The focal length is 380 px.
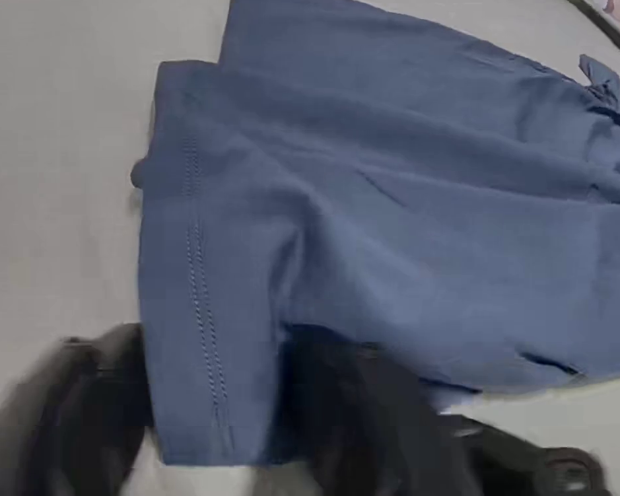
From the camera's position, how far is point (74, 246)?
0.120 metres

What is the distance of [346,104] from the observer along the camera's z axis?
206 millimetres

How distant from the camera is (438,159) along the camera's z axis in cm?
21.7

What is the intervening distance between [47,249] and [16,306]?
0.025m

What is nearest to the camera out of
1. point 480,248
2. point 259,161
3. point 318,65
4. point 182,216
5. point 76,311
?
point 76,311

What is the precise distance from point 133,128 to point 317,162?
92 millimetres

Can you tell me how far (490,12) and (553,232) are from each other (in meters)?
0.381

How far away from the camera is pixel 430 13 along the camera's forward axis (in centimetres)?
33.7

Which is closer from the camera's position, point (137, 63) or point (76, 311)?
point (76, 311)

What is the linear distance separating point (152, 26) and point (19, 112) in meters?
0.110

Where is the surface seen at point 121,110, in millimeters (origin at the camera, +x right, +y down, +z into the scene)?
(-90, -65, 157)

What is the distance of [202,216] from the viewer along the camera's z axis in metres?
0.143

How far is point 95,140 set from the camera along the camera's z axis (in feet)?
0.473

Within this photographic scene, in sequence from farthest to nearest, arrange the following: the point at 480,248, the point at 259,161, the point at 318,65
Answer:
the point at 318,65 → the point at 480,248 → the point at 259,161

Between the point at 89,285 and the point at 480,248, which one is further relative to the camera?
the point at 480,248

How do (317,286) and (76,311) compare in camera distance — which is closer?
(76,311)

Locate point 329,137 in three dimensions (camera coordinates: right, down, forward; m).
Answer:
(0.012, -0.059, 0.200)

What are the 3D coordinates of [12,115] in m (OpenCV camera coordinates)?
(-0.144, -0.060, 0.135)

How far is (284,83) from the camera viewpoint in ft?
0.662

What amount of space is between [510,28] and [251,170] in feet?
1.529

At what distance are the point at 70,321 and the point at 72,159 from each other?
0.073 metres

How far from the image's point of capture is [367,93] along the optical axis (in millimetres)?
225

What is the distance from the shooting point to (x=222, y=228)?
143mm
